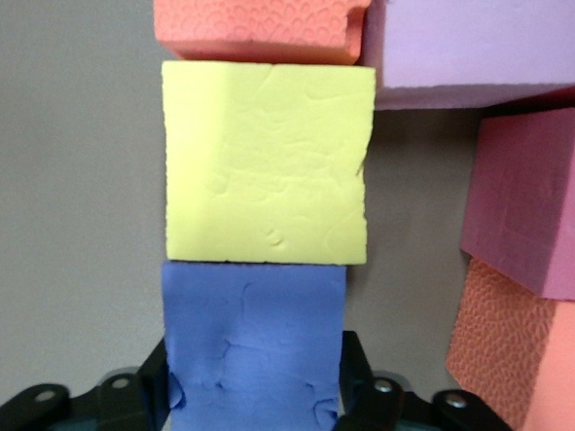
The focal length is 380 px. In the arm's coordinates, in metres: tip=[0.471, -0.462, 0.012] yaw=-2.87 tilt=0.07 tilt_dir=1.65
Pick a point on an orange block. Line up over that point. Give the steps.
Orange block: pixel (245, 20)
Spot straight below the gripper: (262, 359)
Gap right in the image ≈ 0.003 m
Gap up in the image ≈ 0.124 m
Image right, in the arm's axes = (cos(yaw), sin(yaw)) = (cos(-2.87), sin(-2.87)) = (-0.963, -0.268)
Image up, in the arm's axes = (-sin(yaw), cos(yaw)) = (0.268, -0.963)
Move = gap right × image right + gap up × image up = 0.003 × (-0.963, -0.268) + 0.124 × (0.268, -0.963) = (0.030, -0.120) m
Goal = tip + move = (0.471, -0.462) + (0.030, -0.120) = (0.501, -0.582) m
Length of the move = √(0.030² + (-0.120)²) = 0.124 m
Lined up to begin with (within 0.02 m)? 0.124 ≥ 0.02, so no
